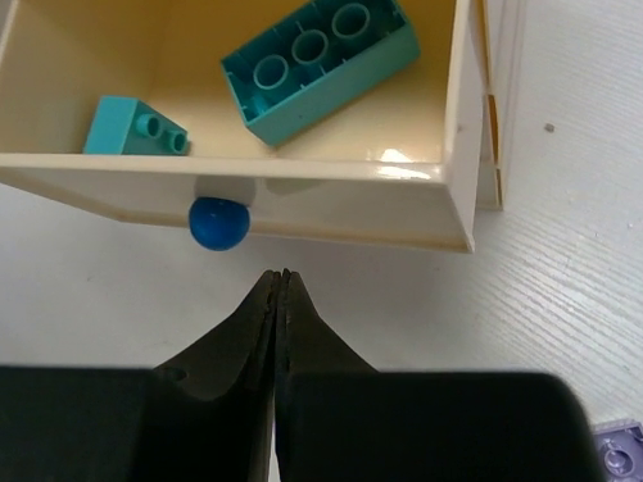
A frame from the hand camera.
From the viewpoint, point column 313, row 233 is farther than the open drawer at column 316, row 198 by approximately 52 mm.
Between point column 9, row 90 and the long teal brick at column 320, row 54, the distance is 106 mm.
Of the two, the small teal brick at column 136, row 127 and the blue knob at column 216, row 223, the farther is the small teal brick.
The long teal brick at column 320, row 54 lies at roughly 174 mm from the camera.
